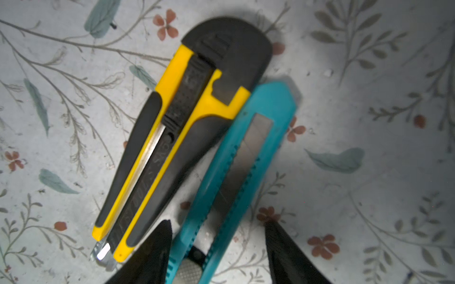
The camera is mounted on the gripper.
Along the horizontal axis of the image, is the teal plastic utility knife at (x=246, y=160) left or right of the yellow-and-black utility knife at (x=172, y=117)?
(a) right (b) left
a
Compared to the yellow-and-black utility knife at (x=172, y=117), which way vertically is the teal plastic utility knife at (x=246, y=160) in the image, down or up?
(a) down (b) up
a
